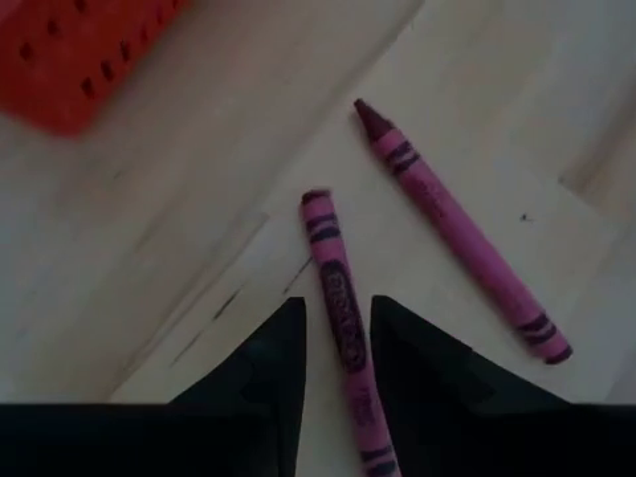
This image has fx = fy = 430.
1. Going by depth from the camera, is the point at (x=541, y=374) the nearer one relative to the point at (x=277, y=345)?
no
2. Seen from the camera, which is farther off, the point at (x=142, y=245) or the point at (x=437, y=106)?
the point at (x=437, y=106)
3. what depth is the point at (x=542, y=329) at
Answer in millimeters.
~122 millimeters
4. Judge whether the point at (x=251, y=215) lies more than 250 millimeters away from the camera.
no
5. what is distance between the point at (x=251, y=215) and the point at (x=437, y=106)
Answer in millimeters.
~67 millimeters
6. Estimate the real-world distance between the point at (x=277, y=345) and the point at (x=542, y=329). Answer in millimeters.
~84 millimeters
